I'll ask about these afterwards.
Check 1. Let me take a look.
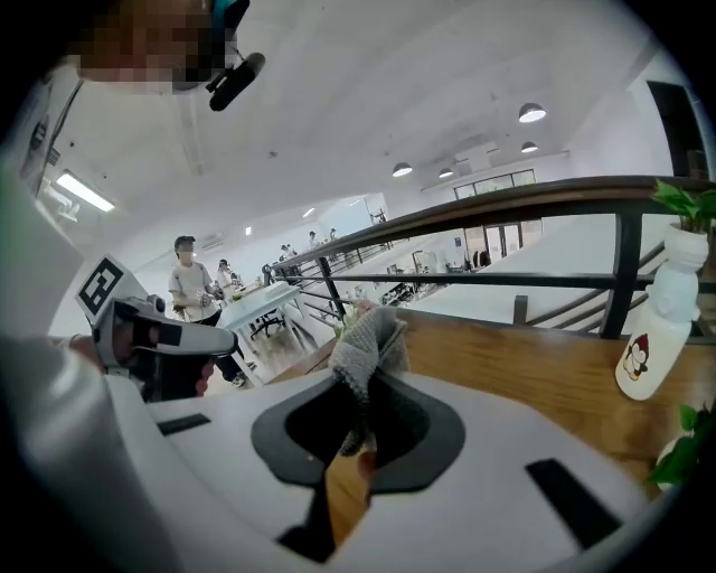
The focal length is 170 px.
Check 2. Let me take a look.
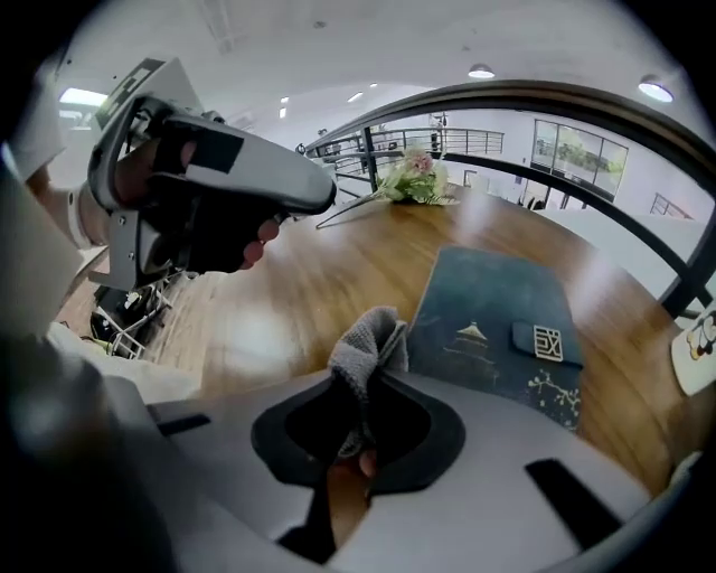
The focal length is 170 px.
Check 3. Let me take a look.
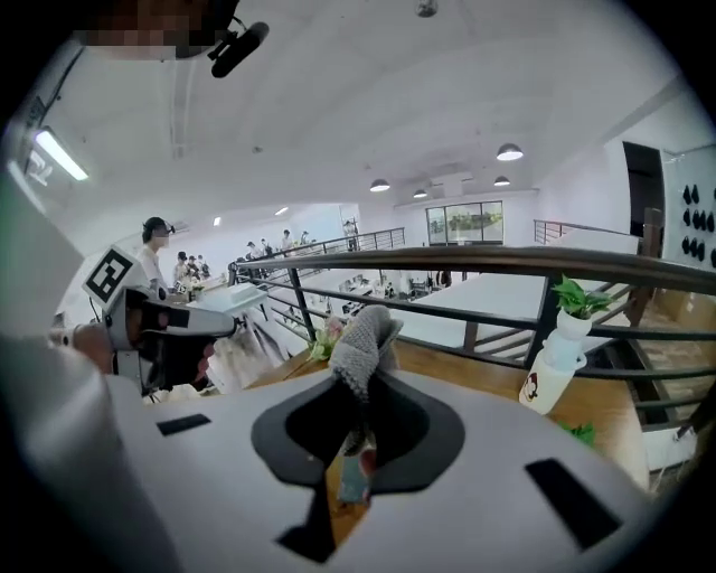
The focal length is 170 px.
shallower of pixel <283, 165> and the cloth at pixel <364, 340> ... cloth at pixel <364, 340>
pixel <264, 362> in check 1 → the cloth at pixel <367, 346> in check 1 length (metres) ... 2.46
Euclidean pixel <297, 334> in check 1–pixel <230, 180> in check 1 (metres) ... 3.20
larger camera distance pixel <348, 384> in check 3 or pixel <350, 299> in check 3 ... pixel <350, 299> in check 3
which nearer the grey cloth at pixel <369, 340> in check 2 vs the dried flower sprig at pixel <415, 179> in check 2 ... grey cloth
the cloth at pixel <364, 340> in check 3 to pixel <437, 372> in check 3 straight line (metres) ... 0.40
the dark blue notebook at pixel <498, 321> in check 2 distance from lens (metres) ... 0.11
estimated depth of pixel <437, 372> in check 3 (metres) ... 0.39
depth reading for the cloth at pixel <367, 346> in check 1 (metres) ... 0.10
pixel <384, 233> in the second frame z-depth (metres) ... 0.26
